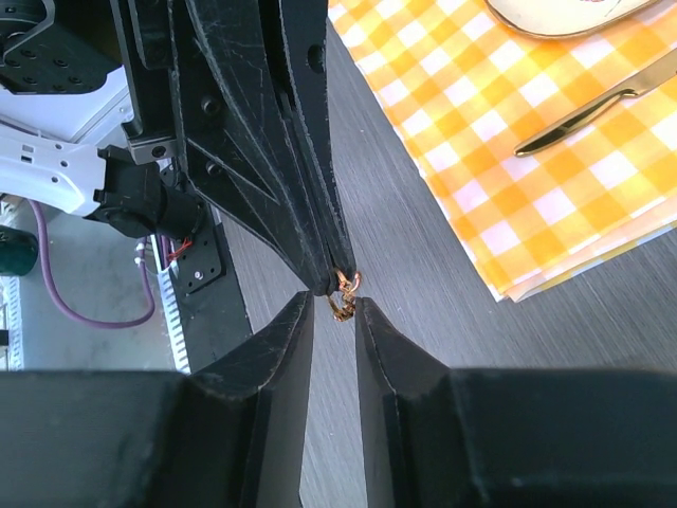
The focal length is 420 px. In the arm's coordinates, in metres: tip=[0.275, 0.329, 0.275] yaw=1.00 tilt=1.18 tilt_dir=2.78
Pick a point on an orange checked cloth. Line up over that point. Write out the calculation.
Orange checked cloth: at (508, 160)
Going straight down, the gripper lands at: (463, 338)
Gap right in the image ≈ 0.052 m
Gap up in the image ≈ 0.159 m
Image right, in the arm's axes = (cos(yaw), sin(yaw)) = (cos(1.00), sin(1.00)) = (0.540, 0.841)
Image up, in the arm's axes = (-sin(yaw), cos(yaw)) = (-0.841, 0.540)
Move = gap right * image right + gap up * image up = 0.052 * (0.540, 0.841) + 0.159 * (-0.841, 0.540) = (-0.106, 0.130) m
New position = tip + move = (0.275, 0.329) + (-0.106, 0.130) = (0.169, 0.459) m
Length of the move = sqrt((-0.106)^2 + 0.130^2) = 0.168 m
Lined up before moving (within 0.02 m)? 0.168 >= 0.02, so no
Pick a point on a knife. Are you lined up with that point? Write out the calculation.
Knife: at (592, 104)
Going straight down, the gripper lands at: (463, 338)
Gap right in the image ≈ 0.125 m
Gap up in the image ≈ 0.194 m
Image right, in the arm's axes = (cos(yaw), sin(yaw)) = (cos(1.00), sin(1.00)) = (0.540, 0.841)
Image up, in the arm's axes = (-sin(yaw), cos(yaw)) = (-0.841, 0.540)
Move = gap right * image right + gap up * image up = 0.125 * (0.540, 0.841) + 0.194 * (-0.841, 0.540) = (-0.096, 0.210) m
New position = tip + move = (0.275, 0.329) + (-0.096, 0.210) = (0.179, 0.539) m
Length of the move = sqrt((-0.096)^2 + 0.210^2) = 0.231 m
Lined up (within 0.02 m)? 0.231 >= 0.02, so no
